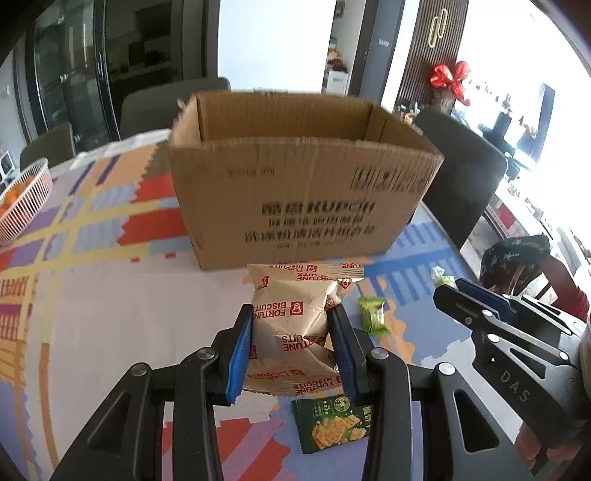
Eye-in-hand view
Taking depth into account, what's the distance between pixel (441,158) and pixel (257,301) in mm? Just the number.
196
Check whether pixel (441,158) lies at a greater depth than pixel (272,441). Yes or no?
yes
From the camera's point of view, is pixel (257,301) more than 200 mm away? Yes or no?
no
